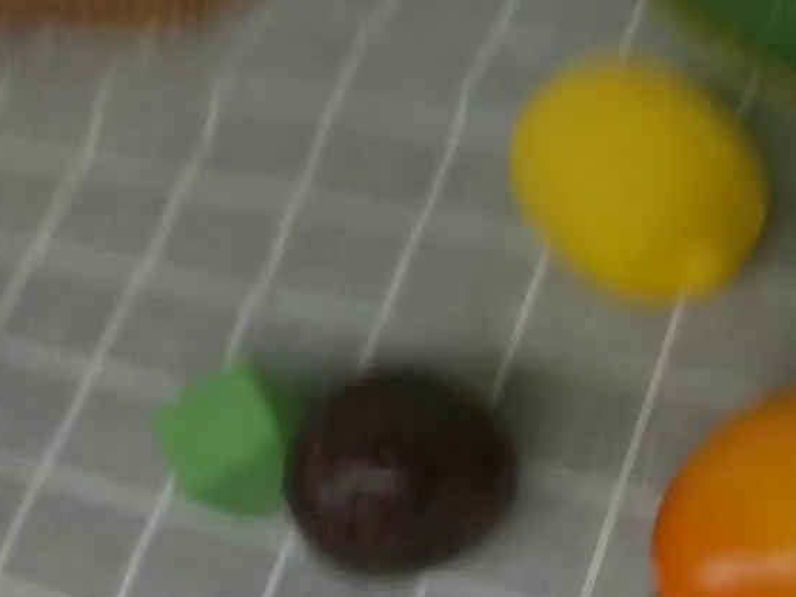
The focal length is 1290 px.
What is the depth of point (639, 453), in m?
0.376
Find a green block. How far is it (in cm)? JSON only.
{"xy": [230, 419], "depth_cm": 38.0}
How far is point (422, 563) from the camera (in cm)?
34.5
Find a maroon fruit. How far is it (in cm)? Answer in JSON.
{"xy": [401, 466], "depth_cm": 33.3}
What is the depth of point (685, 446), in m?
0.373
